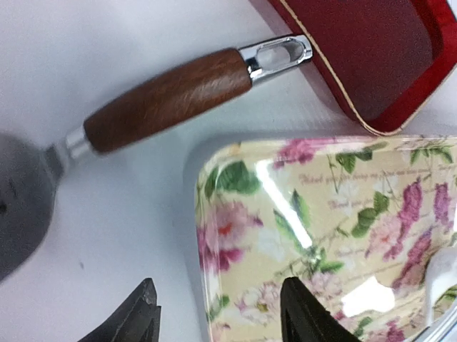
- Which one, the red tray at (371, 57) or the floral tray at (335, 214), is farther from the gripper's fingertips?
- the red tray
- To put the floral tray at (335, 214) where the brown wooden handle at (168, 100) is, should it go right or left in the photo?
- left
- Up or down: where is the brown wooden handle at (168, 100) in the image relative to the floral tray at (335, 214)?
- up
